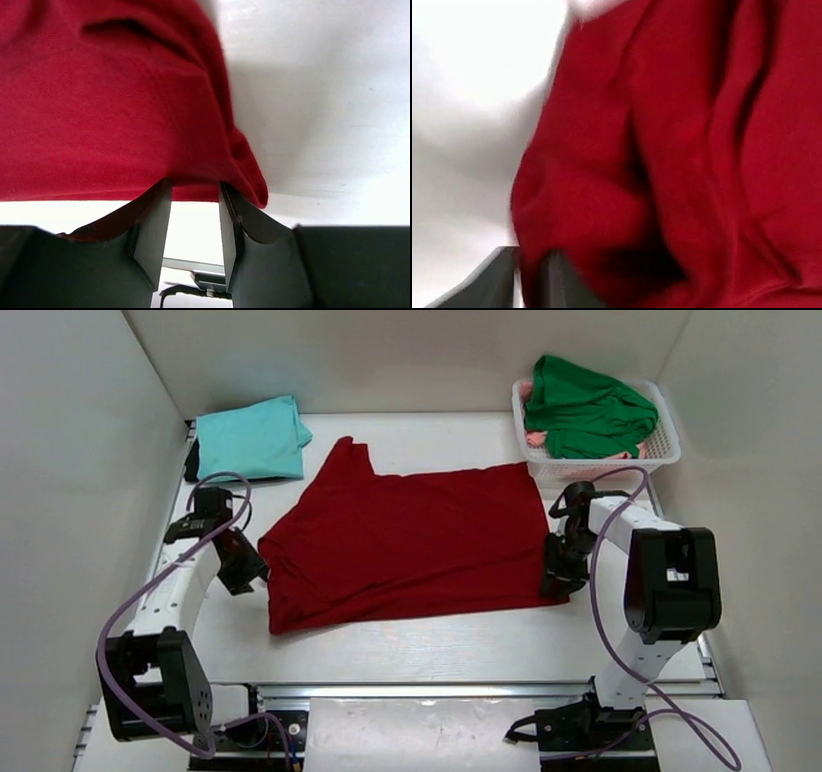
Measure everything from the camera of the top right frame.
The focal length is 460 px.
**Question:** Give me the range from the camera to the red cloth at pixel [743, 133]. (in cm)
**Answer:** 20.5 cm, roughly.

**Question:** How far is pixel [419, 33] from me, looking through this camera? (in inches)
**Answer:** It's 6.6 in away.

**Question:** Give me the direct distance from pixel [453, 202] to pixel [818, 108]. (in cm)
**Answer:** My estimate is 16.4 cm.

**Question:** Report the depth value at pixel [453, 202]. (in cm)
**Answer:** Roughly 20.3 cm.

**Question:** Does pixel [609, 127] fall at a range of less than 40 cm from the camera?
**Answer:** Yes.

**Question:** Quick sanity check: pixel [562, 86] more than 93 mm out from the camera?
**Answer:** Yes.

